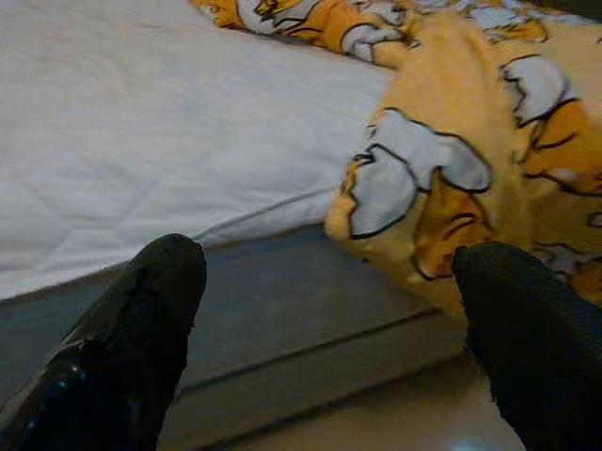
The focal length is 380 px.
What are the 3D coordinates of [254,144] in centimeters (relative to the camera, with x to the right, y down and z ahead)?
(-5.9, -9.7, 47.3)

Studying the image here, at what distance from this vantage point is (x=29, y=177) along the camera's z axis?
15.96 inches

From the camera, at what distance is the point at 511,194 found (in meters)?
0.50

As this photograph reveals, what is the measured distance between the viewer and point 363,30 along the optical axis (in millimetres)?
667

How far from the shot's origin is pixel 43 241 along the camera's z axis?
1.205 feet

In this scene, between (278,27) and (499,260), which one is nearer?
(499,260)

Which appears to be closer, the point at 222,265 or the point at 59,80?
the point at 222,265

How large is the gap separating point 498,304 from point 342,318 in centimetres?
51.2

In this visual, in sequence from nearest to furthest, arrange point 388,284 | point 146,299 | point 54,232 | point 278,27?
point 146,299, point 54,232, point 388,284, point 278,27

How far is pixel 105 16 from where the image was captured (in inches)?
35.25

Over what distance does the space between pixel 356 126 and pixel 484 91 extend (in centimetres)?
18.3

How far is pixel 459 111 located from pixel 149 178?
39.1cm

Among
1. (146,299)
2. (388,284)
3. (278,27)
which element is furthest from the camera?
(278,27)

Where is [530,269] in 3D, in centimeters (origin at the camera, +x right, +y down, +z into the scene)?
(4.8, 1.0, 8.0)

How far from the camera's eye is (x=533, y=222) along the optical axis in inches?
21.75

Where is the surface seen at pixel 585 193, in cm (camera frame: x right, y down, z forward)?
(38.2, -4.1, 51.5)

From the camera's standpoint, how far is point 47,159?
0.43m

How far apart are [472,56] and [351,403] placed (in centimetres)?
69.8

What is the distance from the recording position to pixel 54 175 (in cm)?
41.1

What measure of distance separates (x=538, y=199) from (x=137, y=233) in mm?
514

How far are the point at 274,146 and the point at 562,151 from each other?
37.9 cm

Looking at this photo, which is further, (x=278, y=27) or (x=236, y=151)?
(x=278, y=27)

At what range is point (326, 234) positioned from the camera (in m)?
0.45
